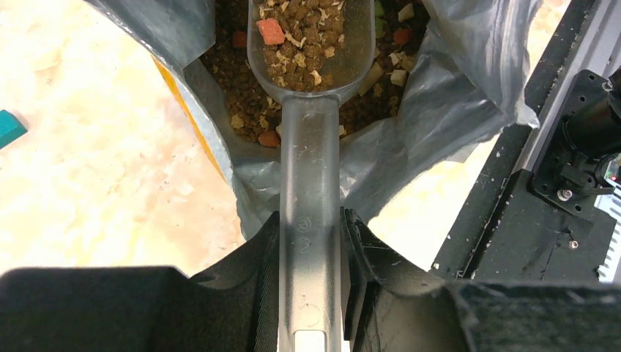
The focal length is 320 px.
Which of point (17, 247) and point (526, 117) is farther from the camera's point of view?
point (17, 247)

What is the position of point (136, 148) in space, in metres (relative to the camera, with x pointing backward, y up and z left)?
(-0.324, 0.028, 0.185)

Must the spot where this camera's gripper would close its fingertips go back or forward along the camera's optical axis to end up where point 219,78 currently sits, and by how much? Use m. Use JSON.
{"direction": "forward", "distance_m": 0.126}

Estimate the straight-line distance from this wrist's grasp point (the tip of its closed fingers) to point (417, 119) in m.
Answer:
0.071

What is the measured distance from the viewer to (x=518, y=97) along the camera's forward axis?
11.0cm

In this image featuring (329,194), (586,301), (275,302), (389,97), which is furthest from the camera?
(389,97)

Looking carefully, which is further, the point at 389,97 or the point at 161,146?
the point at 161,146

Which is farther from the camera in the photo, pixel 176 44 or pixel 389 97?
pixel 389 97

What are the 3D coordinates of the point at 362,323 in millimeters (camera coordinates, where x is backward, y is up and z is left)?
(-84, -39, -13)

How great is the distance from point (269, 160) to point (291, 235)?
12.3cm

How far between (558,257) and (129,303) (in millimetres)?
410

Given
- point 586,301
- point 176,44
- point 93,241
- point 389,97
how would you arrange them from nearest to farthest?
1. point 586,301
2. point 176,44
3. point 389,97
4. point 93,241

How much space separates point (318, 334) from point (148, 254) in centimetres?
24.1

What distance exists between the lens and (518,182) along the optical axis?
13.97 inches

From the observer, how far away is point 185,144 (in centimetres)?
33.1

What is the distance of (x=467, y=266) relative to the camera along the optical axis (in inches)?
12.88

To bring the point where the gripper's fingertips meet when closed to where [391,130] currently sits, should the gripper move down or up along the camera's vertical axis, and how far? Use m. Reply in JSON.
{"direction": "up", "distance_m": 0.045}

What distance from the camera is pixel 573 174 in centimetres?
34.7

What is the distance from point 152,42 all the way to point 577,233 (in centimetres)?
42.4

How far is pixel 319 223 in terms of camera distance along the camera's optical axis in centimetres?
12.1

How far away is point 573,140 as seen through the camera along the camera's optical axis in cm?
35.6

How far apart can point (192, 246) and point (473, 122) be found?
0.266 m

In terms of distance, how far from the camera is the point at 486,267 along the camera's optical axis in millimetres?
322

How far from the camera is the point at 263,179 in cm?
22.7

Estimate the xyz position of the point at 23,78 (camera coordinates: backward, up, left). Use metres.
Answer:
(-0.334, 0.104, 0.312)

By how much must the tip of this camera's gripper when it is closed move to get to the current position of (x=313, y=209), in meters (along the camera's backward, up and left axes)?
(0.027, 0.007, 0.001)

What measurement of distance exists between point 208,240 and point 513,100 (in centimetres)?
27.4
